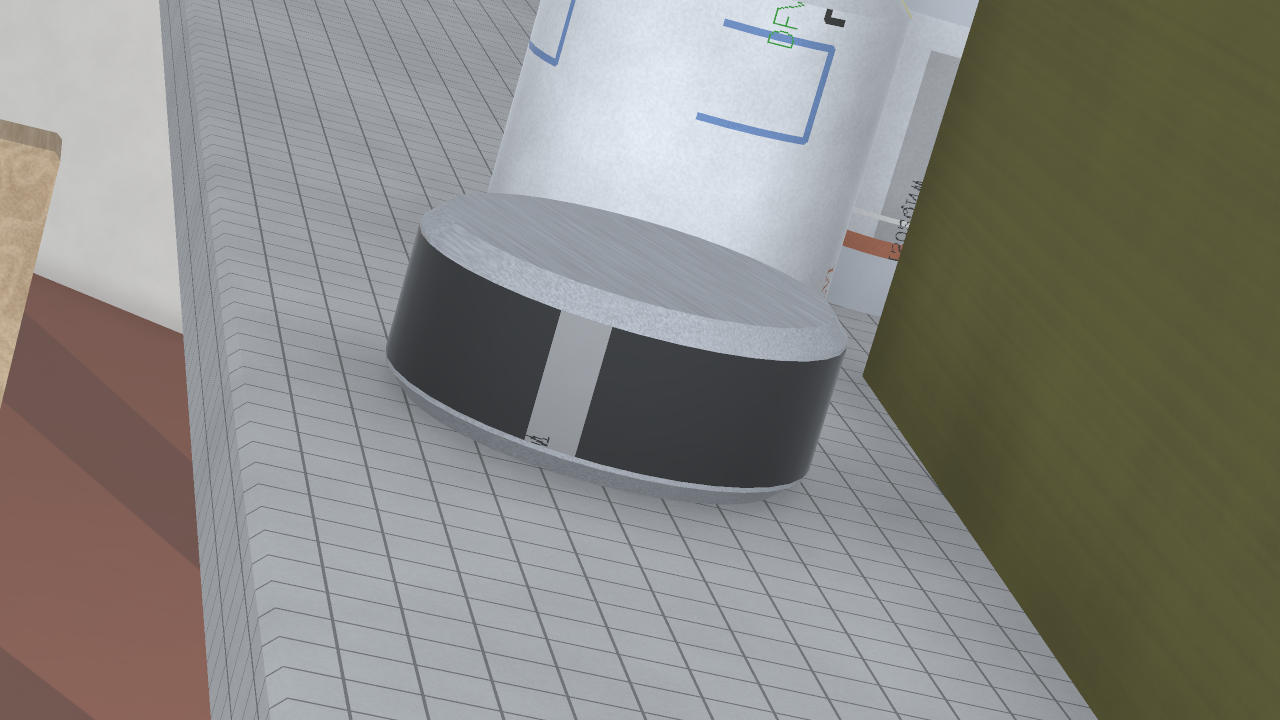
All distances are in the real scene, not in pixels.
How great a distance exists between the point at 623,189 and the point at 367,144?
0.463 ft

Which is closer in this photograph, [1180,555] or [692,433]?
[1180,555]

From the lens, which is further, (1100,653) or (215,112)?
(215,112)

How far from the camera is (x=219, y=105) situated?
2.628 feet

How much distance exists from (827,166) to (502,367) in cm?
16.3

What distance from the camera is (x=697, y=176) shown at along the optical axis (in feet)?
2.24

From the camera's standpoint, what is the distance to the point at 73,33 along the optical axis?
3916mm

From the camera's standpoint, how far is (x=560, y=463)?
55.3 centimetres

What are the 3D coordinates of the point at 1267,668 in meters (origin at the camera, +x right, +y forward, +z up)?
(0.091, 0.444, -0.045)

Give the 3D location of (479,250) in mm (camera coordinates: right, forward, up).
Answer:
(-29, 559, 20)

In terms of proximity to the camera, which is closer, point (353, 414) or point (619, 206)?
point (353, 414)

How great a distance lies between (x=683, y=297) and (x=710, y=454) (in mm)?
30

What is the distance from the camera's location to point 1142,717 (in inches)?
19.18

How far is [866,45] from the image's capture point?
0.69 m

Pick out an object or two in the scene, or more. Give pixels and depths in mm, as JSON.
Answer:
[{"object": "can", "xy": [614, 349], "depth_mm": 546}]

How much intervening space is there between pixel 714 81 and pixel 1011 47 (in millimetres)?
68

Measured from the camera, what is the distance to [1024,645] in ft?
1.76

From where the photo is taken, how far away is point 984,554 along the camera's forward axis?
23.07 inches
